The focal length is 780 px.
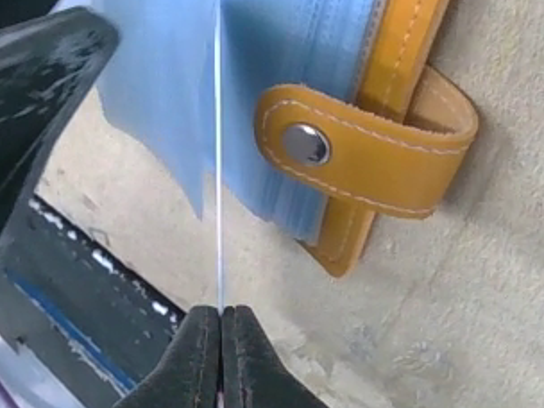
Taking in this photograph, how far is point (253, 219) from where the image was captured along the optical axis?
21.8 centimetres

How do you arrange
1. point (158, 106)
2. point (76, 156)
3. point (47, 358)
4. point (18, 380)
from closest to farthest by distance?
point (158, 106)
point (76, 156)
point (47, 358)
point (18, 380)

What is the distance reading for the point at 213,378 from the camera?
0.343 feet

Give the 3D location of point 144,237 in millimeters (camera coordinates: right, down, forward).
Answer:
(-45, 12, 272)

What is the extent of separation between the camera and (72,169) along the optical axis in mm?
293

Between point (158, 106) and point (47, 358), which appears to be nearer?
point (158, 106)

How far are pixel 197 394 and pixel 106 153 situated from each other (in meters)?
0.181

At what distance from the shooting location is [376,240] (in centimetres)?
18.5

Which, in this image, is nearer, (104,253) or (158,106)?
(158,106)

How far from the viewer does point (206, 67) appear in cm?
18.4

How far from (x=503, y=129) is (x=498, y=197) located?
1.4 centimetres

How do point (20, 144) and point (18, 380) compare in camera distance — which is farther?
point (18, 380)

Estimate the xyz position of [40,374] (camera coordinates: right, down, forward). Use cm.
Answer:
(-12.6, 9.3, 41.1)

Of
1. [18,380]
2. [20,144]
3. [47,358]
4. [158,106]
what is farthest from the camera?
[18,380]

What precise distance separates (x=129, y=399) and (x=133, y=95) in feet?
0.445

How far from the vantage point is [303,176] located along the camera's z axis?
151mm

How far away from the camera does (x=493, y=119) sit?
147mm

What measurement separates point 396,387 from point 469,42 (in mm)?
96

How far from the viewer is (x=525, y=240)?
6.03 inches

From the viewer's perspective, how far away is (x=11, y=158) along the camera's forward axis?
164 mm

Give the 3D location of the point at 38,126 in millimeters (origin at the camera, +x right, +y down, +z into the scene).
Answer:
(-50, -17, 165)

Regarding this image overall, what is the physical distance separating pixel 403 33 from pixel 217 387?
0.242 feet

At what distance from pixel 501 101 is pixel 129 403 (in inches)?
3.52
